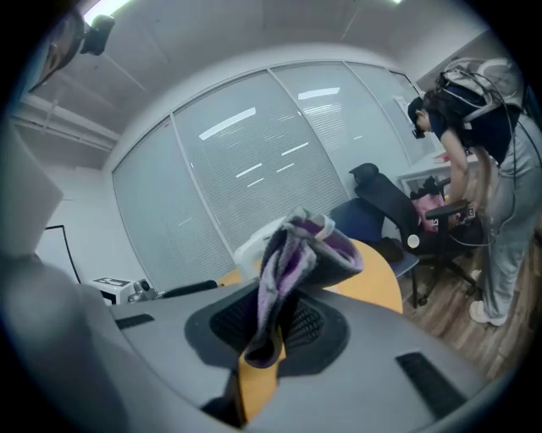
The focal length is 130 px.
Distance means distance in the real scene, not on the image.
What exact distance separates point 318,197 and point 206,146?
1021 millimetres

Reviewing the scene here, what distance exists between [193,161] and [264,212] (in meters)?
0.744

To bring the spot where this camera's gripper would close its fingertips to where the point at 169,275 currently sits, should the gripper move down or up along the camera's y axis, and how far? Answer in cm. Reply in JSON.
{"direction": "down", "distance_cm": 51.8}

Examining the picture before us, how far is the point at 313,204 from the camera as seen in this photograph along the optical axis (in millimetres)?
987

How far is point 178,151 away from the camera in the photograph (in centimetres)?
91.1

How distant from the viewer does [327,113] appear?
931 millimetres

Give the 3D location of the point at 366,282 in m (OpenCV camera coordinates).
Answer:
(0.264, 0.186, 0.288)

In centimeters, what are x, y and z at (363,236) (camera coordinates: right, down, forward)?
(65.2, 14.1, 79.3)

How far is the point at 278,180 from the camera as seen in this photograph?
0.965 m

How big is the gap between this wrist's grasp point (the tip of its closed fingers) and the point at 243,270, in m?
0.106

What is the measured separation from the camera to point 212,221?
0.963m

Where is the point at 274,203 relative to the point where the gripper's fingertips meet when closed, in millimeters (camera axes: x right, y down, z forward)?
(28, -155, 870)

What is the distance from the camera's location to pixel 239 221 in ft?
3.199

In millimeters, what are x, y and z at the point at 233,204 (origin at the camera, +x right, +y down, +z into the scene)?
(-300, -96, 965)

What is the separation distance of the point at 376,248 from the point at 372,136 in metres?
1.086

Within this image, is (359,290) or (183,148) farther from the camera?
(183,148)

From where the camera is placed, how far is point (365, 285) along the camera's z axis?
0.282m

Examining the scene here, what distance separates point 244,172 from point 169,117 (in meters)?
1.028

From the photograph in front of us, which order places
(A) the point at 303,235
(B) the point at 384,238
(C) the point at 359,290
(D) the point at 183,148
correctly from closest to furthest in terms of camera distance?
1. (A) the point at 303,235
2. (C) the point at 359,290
3. (B) the point at 384,238
4. (D) the point at 183,148

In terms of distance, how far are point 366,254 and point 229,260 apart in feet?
3.088

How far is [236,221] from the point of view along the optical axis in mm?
974

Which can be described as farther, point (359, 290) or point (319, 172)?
point (319, 172)

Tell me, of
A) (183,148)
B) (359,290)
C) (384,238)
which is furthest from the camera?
(183,148)

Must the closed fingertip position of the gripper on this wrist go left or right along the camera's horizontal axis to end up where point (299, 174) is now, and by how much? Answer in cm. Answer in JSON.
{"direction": "right", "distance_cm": 22.2}

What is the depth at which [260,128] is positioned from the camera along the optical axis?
92.9cm

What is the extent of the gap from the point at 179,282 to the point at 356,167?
1950 mm

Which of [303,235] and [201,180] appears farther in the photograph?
[201,180]
